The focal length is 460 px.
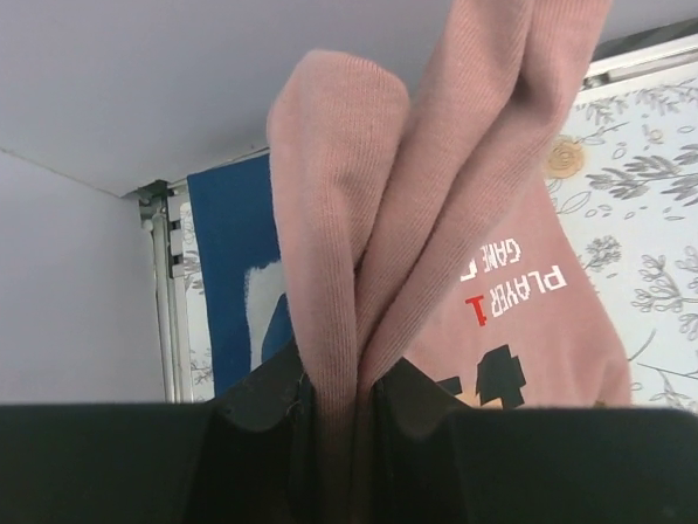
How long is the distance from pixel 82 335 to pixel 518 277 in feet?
0.947

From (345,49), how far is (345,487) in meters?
0.234

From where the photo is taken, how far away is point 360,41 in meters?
0.252

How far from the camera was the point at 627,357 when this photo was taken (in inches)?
10.35

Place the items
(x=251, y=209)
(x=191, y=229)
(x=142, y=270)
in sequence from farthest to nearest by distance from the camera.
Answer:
(x=142, y=270)
(x=191, y=229)
(x=251, y=209)

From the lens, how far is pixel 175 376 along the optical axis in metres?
0.355

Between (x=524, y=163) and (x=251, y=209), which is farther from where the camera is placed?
(x=251, y=209)

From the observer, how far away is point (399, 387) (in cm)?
8.6

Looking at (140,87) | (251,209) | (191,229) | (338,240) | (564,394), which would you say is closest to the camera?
(338,240)

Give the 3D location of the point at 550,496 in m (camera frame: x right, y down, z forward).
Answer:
(0.013, 0.015, 0.029)

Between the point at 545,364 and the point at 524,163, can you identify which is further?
the point at 545,364

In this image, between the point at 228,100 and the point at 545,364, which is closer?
the point at 545,364

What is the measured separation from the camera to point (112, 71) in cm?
24.3

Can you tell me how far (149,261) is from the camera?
0.392 m

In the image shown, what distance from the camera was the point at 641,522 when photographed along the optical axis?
1.12 inches

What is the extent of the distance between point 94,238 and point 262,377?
314 mm

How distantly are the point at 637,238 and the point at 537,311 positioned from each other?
0.295 ft

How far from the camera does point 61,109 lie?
10.46 inches

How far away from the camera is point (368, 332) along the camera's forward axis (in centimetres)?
9.3

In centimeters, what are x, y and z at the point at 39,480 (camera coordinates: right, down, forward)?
(-2.1, 1.5, 3.0)

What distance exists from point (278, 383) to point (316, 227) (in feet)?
0.102

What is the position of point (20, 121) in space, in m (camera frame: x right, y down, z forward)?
(-0.195, -0.083, 0.269)

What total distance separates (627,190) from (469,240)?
245 millimetres
